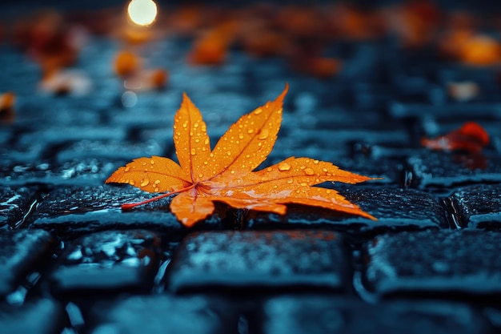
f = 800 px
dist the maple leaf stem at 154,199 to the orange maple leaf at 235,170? about 3.5 cm
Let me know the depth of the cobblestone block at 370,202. about 32.6 cm
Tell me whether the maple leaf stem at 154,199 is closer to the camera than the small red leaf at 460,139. yes
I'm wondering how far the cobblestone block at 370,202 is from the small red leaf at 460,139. about 10.6 cm
